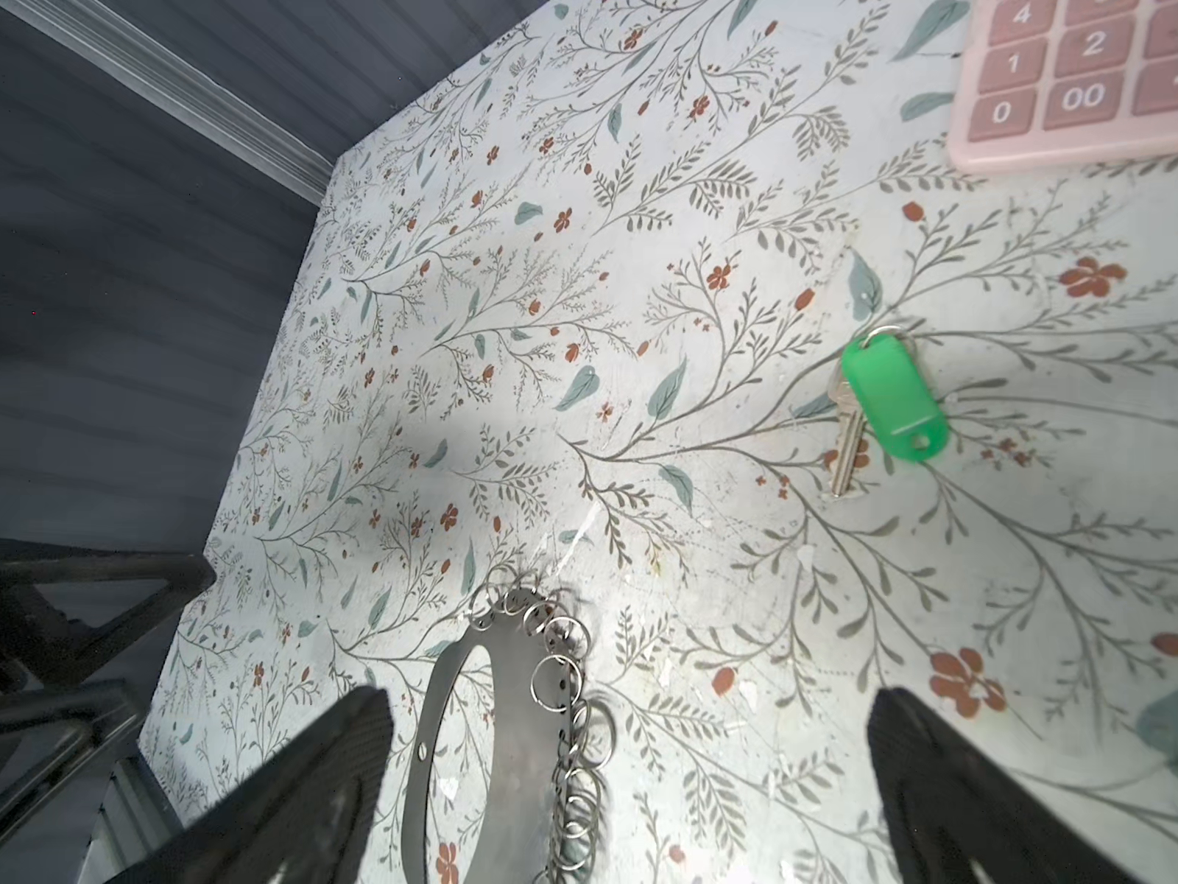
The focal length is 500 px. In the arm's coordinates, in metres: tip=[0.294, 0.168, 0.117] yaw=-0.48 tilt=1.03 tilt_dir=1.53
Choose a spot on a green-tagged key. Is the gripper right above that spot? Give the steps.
Green-tagged key: at (908, 425)
Going straight down, the gripper lands at: (799, 689)
Gap right in the picture ≈ 0.053 m
Gap up in the picture ≈ 0.078 m
Picture right, in the arm's axes = (cos(yaw), sin(yaw)) = (cos(-0.48), sin(-0.48)) = (0.887, -0.462)
Picture up, in the arm's axes = (-sin(yaw), cos(yaw)) = (0.462, 0.887)
Move = gap right · picture right + gap up · picture up = 0.053 · (0.887, -0.462) + 0.078 · (0.462, 0.887) = (0.083, 0.045) m
Goal = tip + move = (0.294, 0.168) + (0.083, 0.045) = (0.377, 0.213) m
Length of the move = √(0.083² + 0.045²) = 0.094 m
Lined up (within 0.02 m)? 0.094 ≥ 0.02, so no
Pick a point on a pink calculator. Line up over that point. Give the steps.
Pink calculator: at (1090, 81)
Going straight down, the gripper lands at: (799, 689)
Gap right in the picture ≈ 0.127 m
Gap up in the picture ≈ 0.168 m
Picture right, in the arm's axes = (cos(yaw), sin(yaw)) = (cos(-0.48), sin(-0.48)) = (0.887, -0.462)
Picture up, in the arm's axes = (-sin(yaw), cos(yaw)) = (0.462, 0.887)
Move = gap right · picture right + gap up · picture up = 0.127 · (0.887, -0.462) + 0.168 · (0.462, 0.887) = (0.190, 0.090) m
Goal = tip + move = (0.294, 0.168) + (0.190, 0.090) = (0.484, 0.258) m
Length of the move = √(0.190² + 0.090²) = 0.210 m
Lined up already (within 0.02 m)? 0.210 ≥ 0.02, so no
